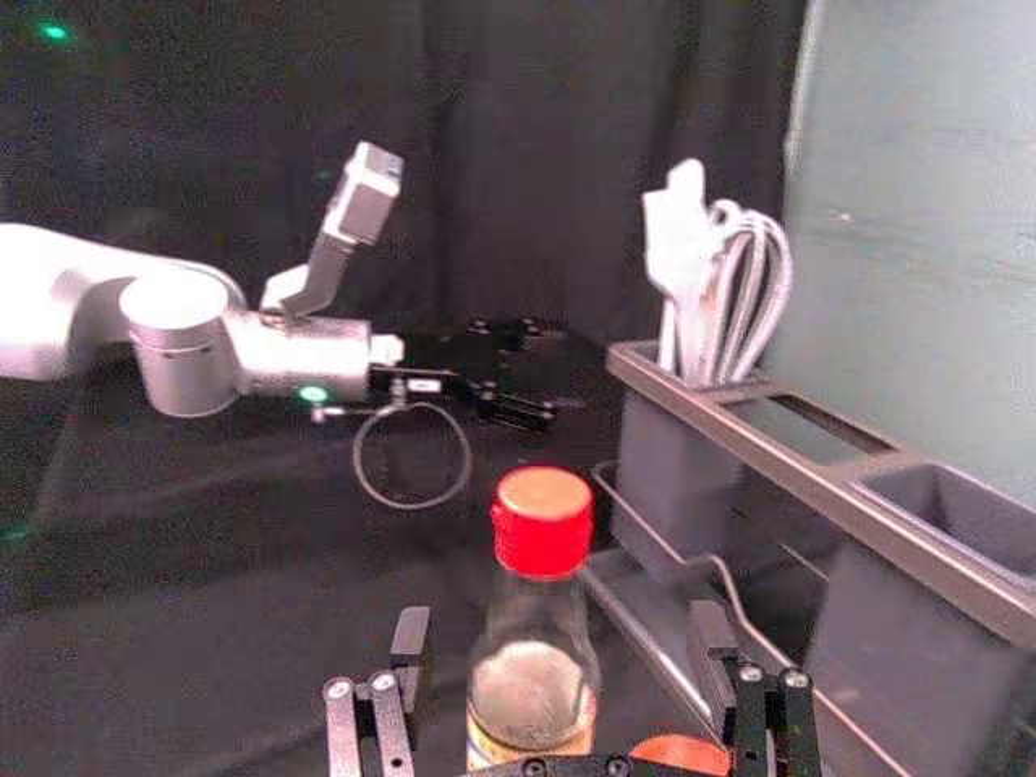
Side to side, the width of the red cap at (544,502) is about 2.9 centimetres.
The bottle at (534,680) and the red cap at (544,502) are 5.7 centimetres apart.
